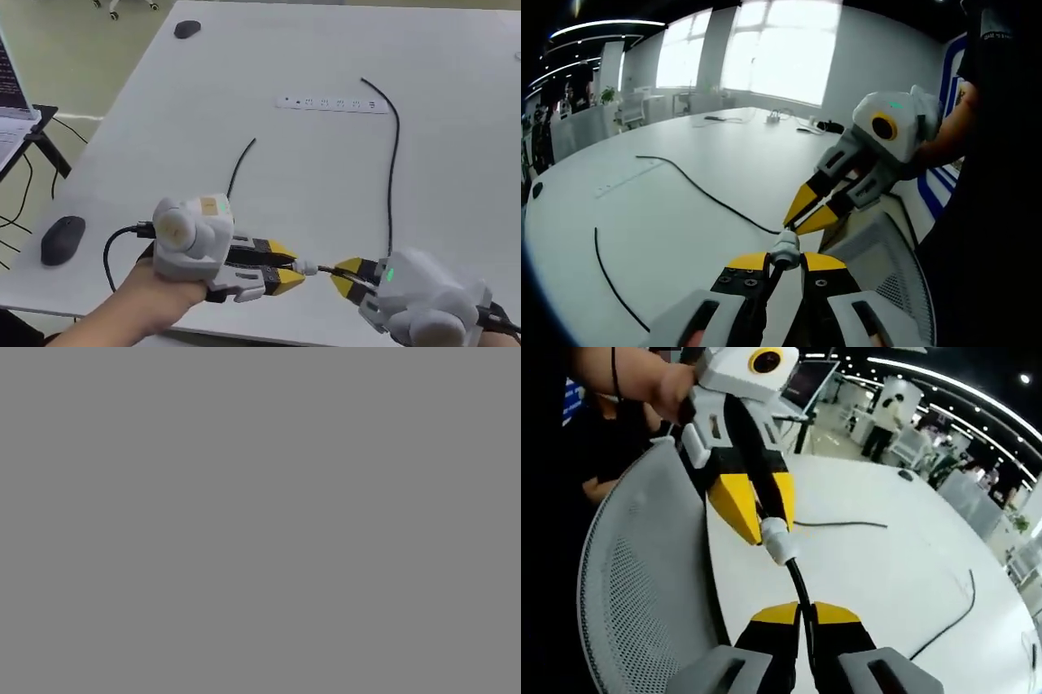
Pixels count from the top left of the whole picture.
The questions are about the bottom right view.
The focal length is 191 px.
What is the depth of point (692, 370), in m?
0.120
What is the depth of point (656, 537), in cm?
20.6
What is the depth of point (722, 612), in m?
0.227
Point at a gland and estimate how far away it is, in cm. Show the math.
Location: (777, 537)
Edges: (765, 519), (791, 558)
Apparent span = sqrt((791 - 765)^2 + (558 - 519)^2) = 47 px
Actual span ≈ 3.1 cm
Depth = focal length * actual span / apparent span = 191 * 3.1 / 47 = 12.6 cm
